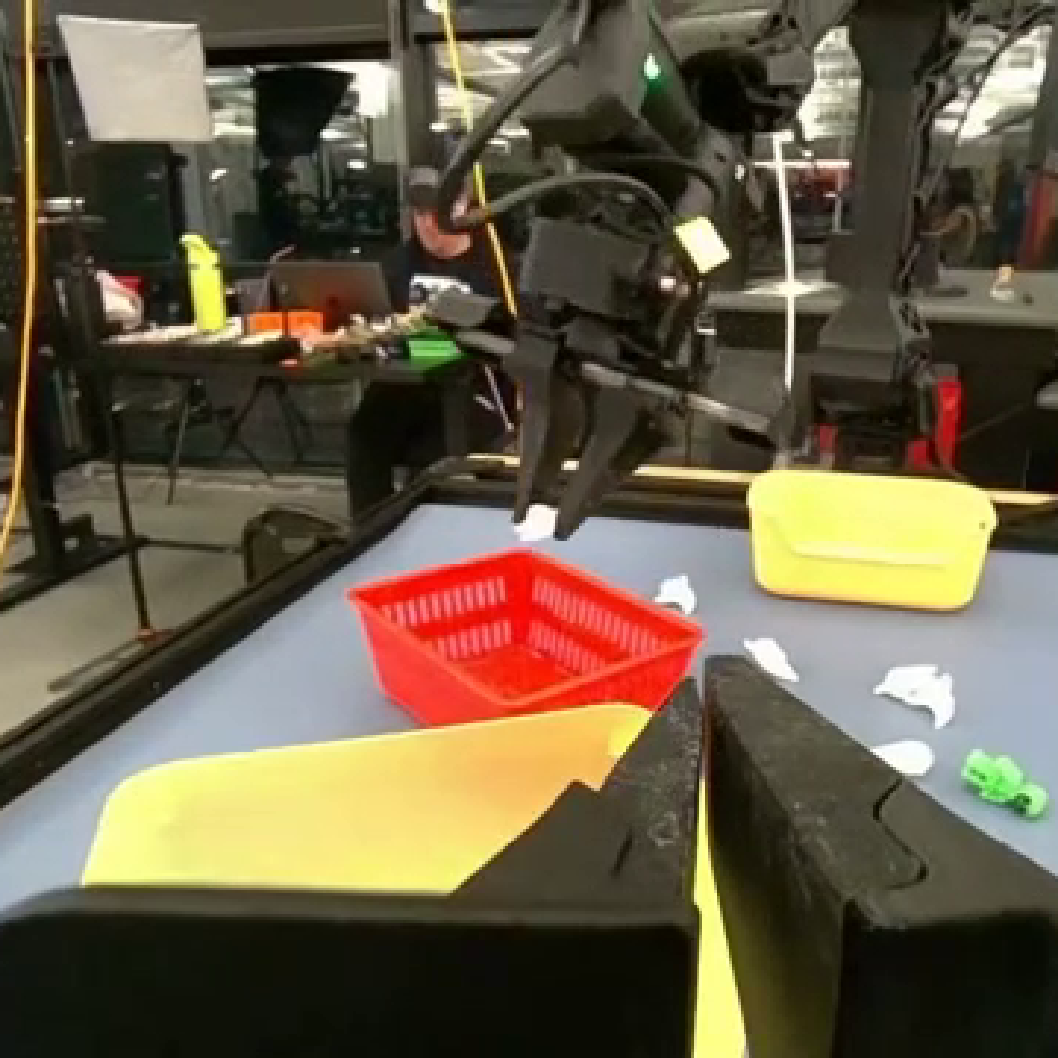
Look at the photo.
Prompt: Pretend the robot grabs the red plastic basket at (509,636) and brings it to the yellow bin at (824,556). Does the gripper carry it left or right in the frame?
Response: right

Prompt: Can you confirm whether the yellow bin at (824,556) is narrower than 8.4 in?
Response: yes

